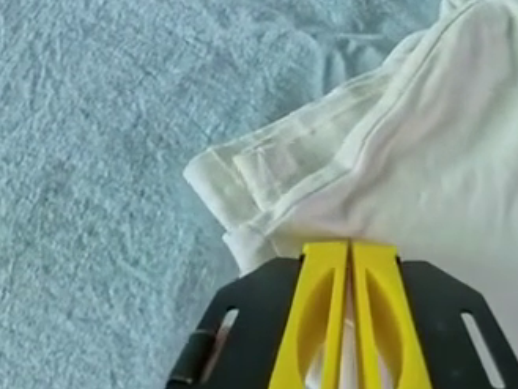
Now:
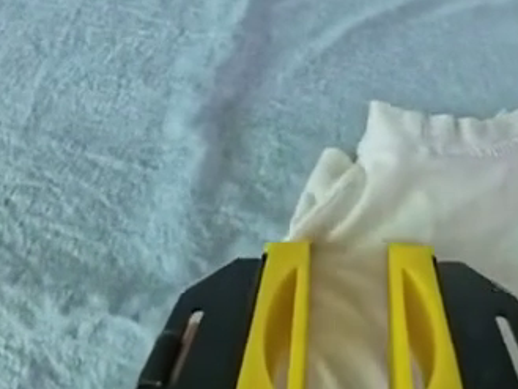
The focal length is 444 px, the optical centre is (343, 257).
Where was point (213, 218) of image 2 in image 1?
out of view
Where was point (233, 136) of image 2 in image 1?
out of view
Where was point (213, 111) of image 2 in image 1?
out of view
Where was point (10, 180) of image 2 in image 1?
out of view
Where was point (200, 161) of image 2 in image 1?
out of view
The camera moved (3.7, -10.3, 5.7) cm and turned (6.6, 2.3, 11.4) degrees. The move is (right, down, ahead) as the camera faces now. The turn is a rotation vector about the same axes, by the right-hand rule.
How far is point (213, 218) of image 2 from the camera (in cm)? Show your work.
Same point in image 1: out of view, so can't triangulate
Depth by eye ≈ 18.9 cm
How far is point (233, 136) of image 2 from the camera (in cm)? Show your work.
Same point in image 1: out of view, so can't triangulate
Depth by eye ≈ 20.9 cm
